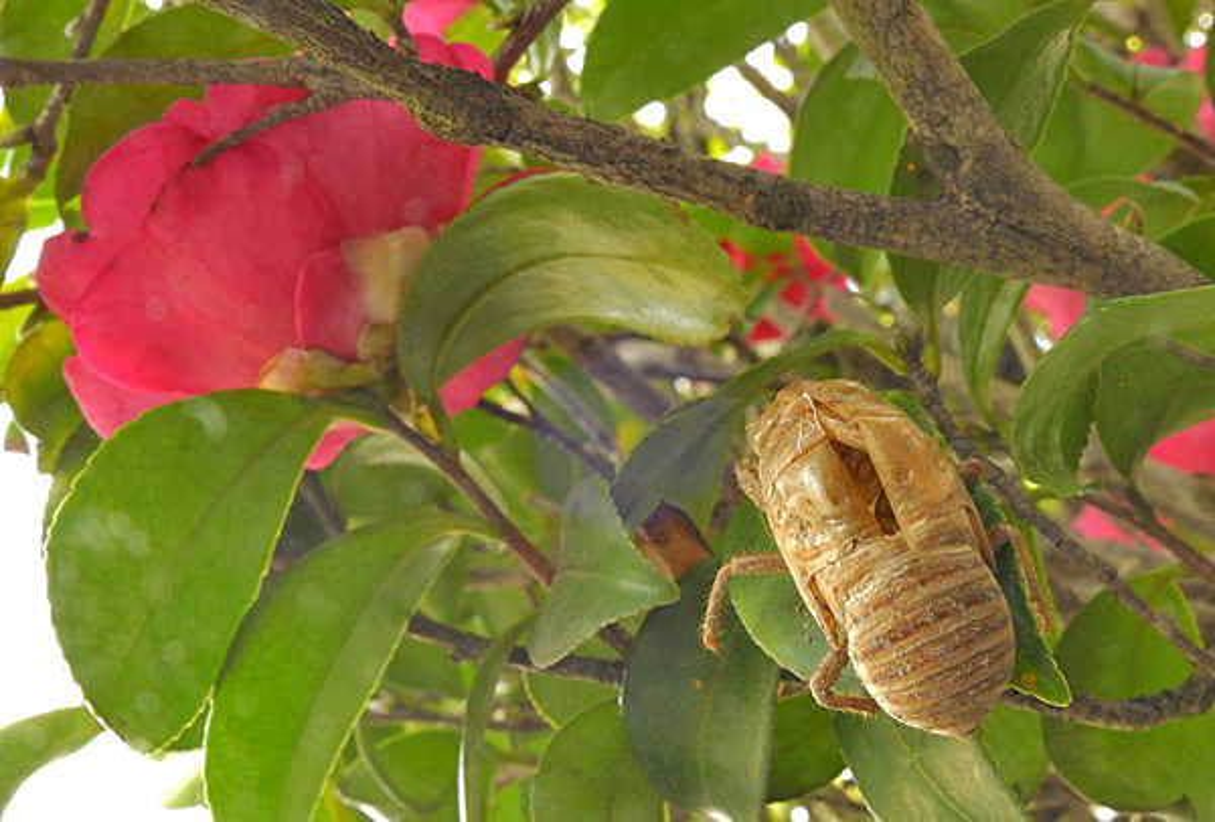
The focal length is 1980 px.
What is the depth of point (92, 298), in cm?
20.8
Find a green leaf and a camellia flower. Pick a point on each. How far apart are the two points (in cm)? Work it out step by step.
Green leaf: at (173, 549), depth ≈ 20.6 cm
Camellia flower: at (258, 252), depth ≈ 20.9 cm
Gap in the image plane ≈ 3.2 cm
Depth gap = 20.9 − 20.6 = 0.3 cm
Straight-line distance = √(gap in the image plane² + depth gap²) = √(3.2² + 0.3²) = 3.2 cm
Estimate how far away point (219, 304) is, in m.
0.21
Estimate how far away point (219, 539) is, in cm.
20.8
